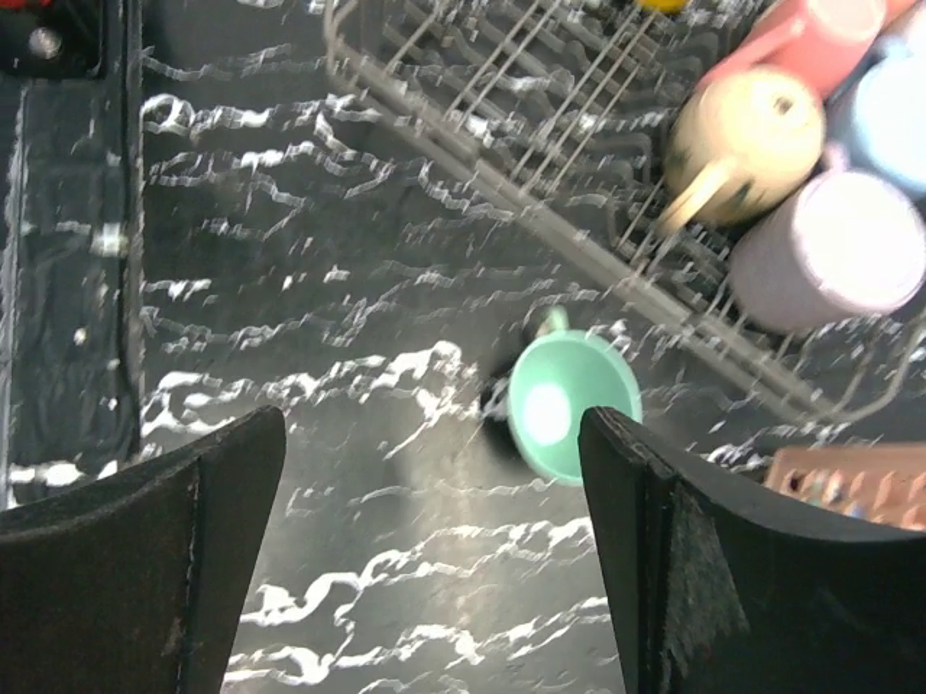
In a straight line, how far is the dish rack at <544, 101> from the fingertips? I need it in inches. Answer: Measured at the fingertips, my distance to the dish rack at <544, 101> is 15.4 in.
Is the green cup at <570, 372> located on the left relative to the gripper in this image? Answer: no
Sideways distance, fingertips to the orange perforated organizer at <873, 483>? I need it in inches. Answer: Measured left/right from the fingertips, the orange perforated organizer at <873, 483> sits 10.3 in right.
